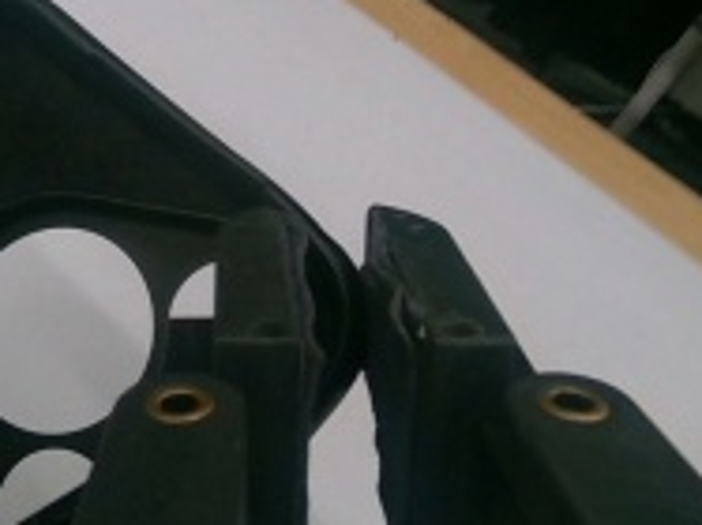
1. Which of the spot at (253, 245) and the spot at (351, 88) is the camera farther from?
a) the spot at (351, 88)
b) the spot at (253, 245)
a
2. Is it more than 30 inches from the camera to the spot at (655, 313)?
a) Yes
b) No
b
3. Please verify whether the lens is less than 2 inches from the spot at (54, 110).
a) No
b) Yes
a
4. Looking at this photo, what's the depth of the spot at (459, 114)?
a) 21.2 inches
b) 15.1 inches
b
